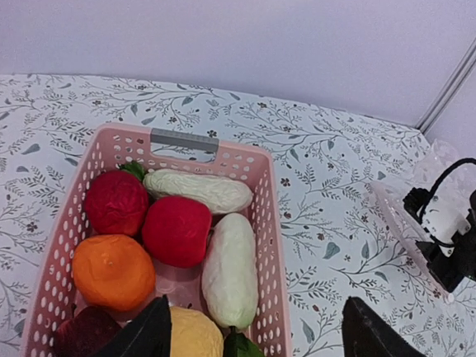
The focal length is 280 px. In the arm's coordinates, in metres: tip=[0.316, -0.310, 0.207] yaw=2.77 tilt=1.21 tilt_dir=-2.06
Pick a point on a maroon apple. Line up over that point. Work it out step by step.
Maroon apple: pixel (82, 335)
Where the gripper would land: (205, 348)
Error right in the image ≈ -0.096 m
Error up in the image ≈ -0.009 m, after correcting for the viewing angle (in raw pixels, the point is above the landing spot)
Image right, in the arm's axes = (cos(yaw), sin(yaw)) = (cos(2.77), sin(2.77)) = (-0.932, 0.363)
Image up, in the arm's axes = (-sin(yaw), cos(yaw)) = (-0.363, -0.932)
Move = error right × image right + error up × image up = -0.096 × (-0.932, 0.363) + (-0.009) × (-0.363, -0.932) = (0.093, -0.026) m
Goal = tip + move = (0.316, -0.310) + (0.093, -0.026) = (0.409, -0.336) m
Distance to move = √(0.093² + (-0.026)²) = 0.097 m
Lined up to begin with (within 0.02 m)? 0.097 ≥ 0.02, so no
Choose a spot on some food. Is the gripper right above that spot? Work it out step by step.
Food: pixel (115, 276)
Where the gripper would land: (205, 348)
Error right in the image ≈ -0.083 m
Error up in the image ≈ 0.051 m
Image right, in the arm's axes = (cos(yaw), sin(yaw)) = (cos(2.77), sin(2.77)) = (-0.932, 0.363)
Image up, in the arm's axes = (-sin(yaw), cos(yaw)) = (-0.363, -0.932)
Move = error right × image right + error up × image up = -0.083 × (-0.932, 0.363) + 0.051 × (-0.363, -0.932) = (0.059, -0.078) m
Goal = tip + move = (0.316, -0.310) + (0.059, -0.078) = (0.375, -0.388) m
Distance to move = √(0.059² + (-0.078)²) = 0.098 m
Lined up (within 0.02 m)? 0.098 ≥ 0.02, so no
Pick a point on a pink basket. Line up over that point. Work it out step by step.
Pink basket: pixel (116, 144)
Where the gripper would land: (205, 348)
Error right in the image ≈ -0.129 m
Error up in the image ≈ 0.204 m
Image right, in the arm's axes = (cos(yaw), sin(yaw)) = (cos(2.77), sin(2.77)) = (-0.932, 0.363)
Image up, in the arm's axes = (-sin(yaw), cos(yaw)) = (-0.363, -0.932)
Move = error right × image right + error up × image up = -0.129 × (-0.932, 0.363) + 0.204 × (-0.363, -0.932) = (0.046, -0.237) m
Goal = tip + move = (0.316, -0.310) + (0.046, -0.237) = (0.362, -0.547) m
Distance to move = √(0.046² + (-0.237)²) = 0.241 m
Lined up to begin with (within 0.02 m)? 0.241 ≥ 0.02, so no
